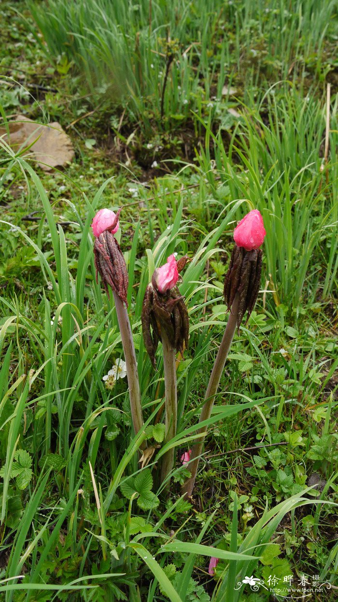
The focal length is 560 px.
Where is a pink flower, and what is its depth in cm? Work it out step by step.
Location: (250, 231)
Endpoints: (245, 250), (257, 208)
Span in pixels = sqrt((257 - 245)**2 + (250 - 208)**2) = 44 px
Real span ~ 3.9 cm
Depth = focal length * real span / span in pixels = 560 * 3.9 / 44 = 49.6 cm
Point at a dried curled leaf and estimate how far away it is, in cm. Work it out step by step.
Location: (243, 280)
Endpoints: (238, 328), (245, 249)
Span in pixels = sqrt((245 - 238)**2 + (328 - 249)**2) = 79 px
Real span ~ 7.6 cm
Depth = focal length * real span / span in pixels = 560 * 7.6 / 79 = 53.9 cm
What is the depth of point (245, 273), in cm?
53.8
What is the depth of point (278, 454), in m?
0.758
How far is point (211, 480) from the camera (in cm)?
76.0
